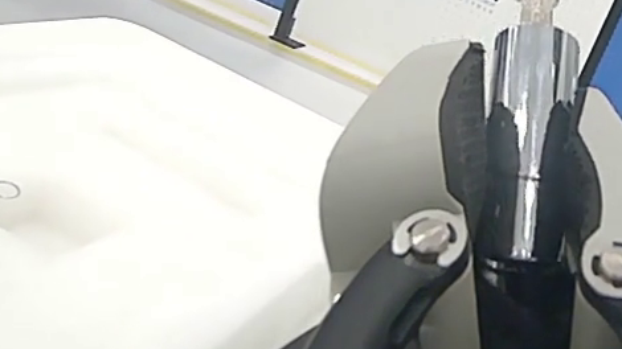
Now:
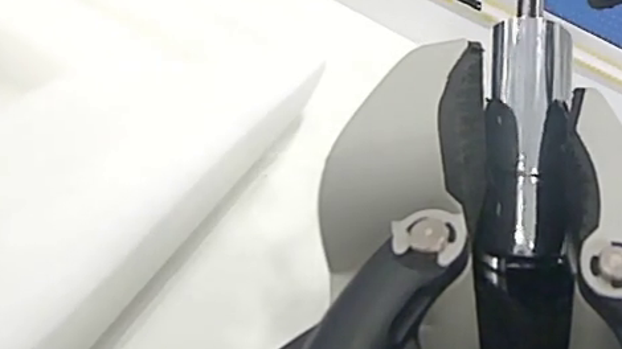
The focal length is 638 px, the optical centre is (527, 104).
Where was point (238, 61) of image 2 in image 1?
[295, 216]
